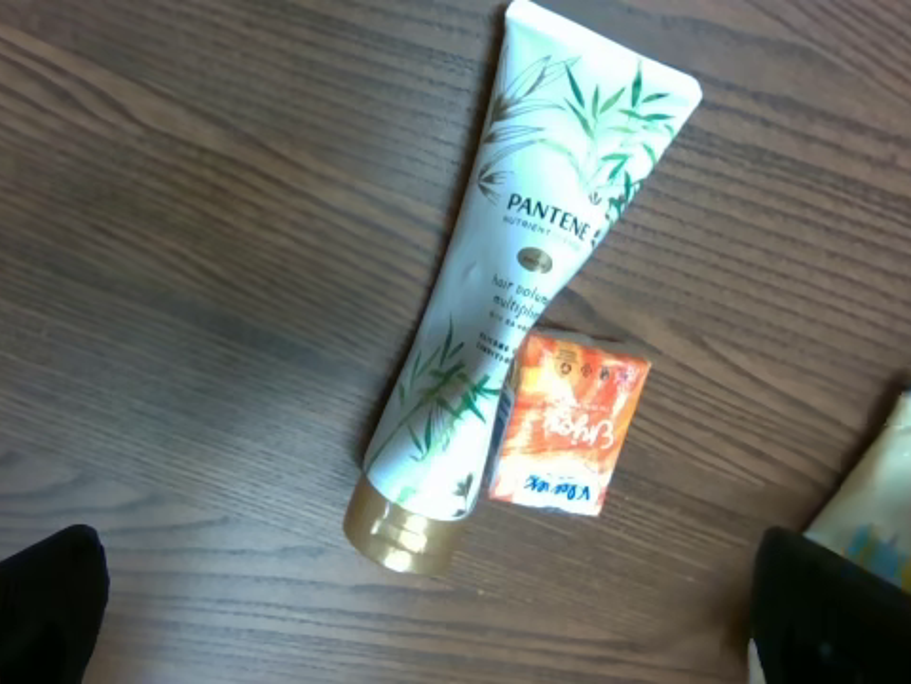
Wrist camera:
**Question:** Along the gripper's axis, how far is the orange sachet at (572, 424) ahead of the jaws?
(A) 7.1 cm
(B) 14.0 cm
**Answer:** B

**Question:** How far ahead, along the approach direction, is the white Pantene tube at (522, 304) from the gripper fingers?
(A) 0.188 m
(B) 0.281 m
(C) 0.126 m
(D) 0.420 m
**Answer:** C

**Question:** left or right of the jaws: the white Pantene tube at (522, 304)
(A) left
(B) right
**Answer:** B

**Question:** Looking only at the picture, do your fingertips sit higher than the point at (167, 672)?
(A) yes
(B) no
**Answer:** A

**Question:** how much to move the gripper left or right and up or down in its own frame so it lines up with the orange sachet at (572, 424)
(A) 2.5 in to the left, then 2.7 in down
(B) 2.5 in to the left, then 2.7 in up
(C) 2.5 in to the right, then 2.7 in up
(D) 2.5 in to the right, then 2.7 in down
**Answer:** D

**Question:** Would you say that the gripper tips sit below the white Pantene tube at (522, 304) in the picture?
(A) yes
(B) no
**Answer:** A

